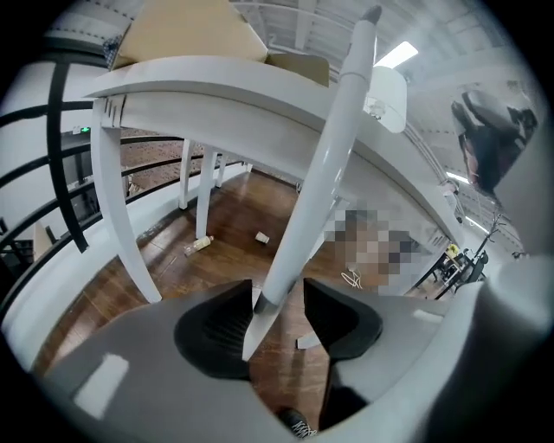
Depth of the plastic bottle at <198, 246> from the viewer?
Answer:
754 mm
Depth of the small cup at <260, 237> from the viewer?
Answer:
1061 mm
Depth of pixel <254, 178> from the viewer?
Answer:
2574 mm
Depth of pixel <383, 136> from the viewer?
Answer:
75 mm
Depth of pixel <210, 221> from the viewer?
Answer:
1041 mm
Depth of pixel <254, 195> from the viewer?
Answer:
1830 mm
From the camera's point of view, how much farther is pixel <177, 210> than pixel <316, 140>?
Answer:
867 mm
